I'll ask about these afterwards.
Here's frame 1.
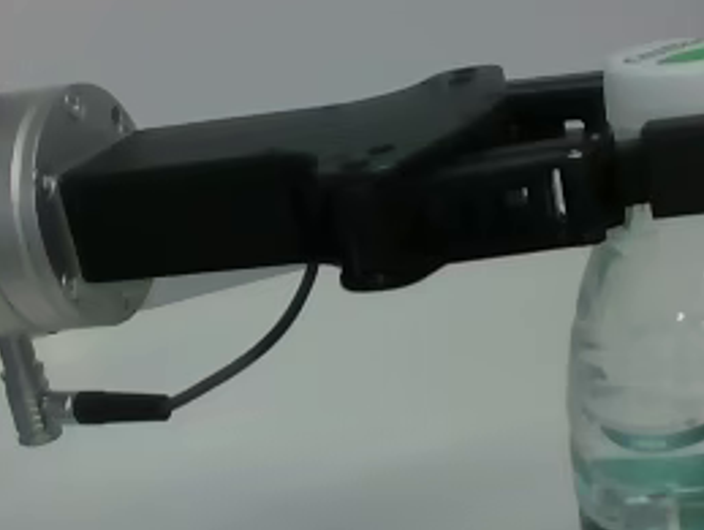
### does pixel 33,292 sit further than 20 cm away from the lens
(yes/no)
yes

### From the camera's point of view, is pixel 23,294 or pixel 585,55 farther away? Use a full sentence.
Between pixel 23,294 and pixel 585,55, the one that lies farther from the camera is pixel 585,55.

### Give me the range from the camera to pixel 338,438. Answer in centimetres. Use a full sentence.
The scene depth at pixel 338,438 is 61.1 cm.

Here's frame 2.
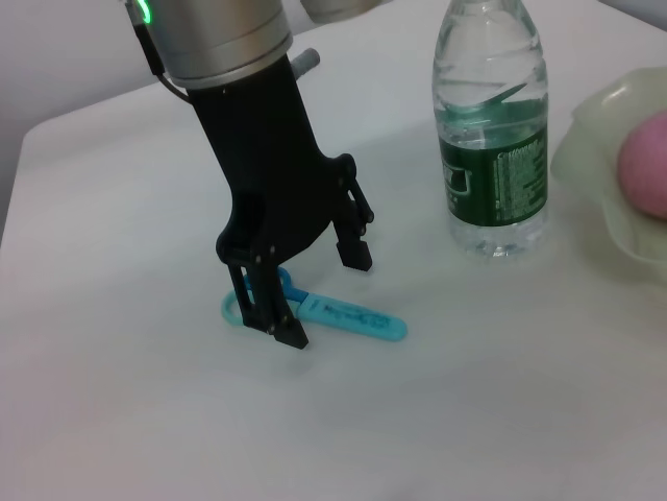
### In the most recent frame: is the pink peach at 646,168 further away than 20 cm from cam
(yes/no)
yes

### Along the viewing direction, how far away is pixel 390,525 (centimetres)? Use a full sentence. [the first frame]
Along the camera's viewing axis, pixel 390,525 is 54.6 cm out.

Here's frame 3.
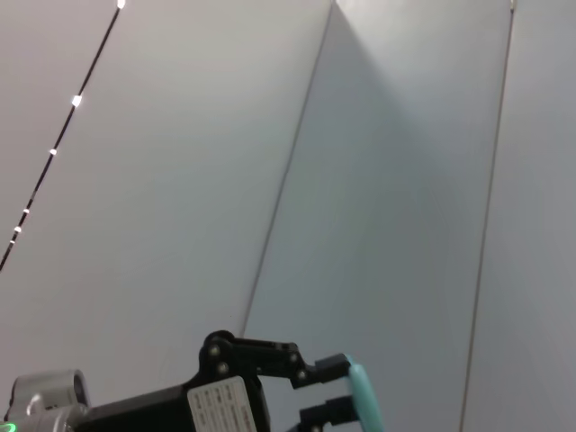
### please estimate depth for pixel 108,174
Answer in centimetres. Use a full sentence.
Pixel 108,174 is at a depth of 77.5 cm.

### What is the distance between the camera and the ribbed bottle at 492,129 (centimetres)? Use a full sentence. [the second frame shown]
The range from the camera to the ribbed bottle at 492,129 is 32.7 cm.

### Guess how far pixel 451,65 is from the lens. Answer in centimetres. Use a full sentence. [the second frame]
Along the camera's viewing axis, pixel 451,65 is 32.0 cm out.

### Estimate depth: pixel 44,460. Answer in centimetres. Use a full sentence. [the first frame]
Pixel 44,460 is at a depth of 63.0 cm.

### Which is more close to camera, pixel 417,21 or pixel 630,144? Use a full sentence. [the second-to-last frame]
Comparing pixel 417,21 and pixel 630,144, the smaller distance from the camera belongs to pixel 630,144.

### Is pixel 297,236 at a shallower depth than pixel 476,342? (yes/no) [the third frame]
no

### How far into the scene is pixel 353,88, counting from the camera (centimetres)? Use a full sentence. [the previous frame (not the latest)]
The camera is separated from pixel 353,88 by 60.0 cm.

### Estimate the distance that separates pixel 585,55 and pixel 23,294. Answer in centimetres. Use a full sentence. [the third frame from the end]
Measured point to point, pixel 585,55 and pixel 23,294 are 48.2 cm apart.

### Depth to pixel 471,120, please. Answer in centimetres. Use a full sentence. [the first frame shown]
The estimated depth of pixel 471,120 from the camera is 33.1 cm.

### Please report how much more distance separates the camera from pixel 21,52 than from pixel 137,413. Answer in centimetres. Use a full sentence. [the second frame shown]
From the viewpoint, pixel 21,52 is farther than pixel 137,413 by approximately 30.4 cm.

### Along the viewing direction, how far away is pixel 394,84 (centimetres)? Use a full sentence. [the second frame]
The z-distance from the camera to pixel 394,84 is 58.8 cm.

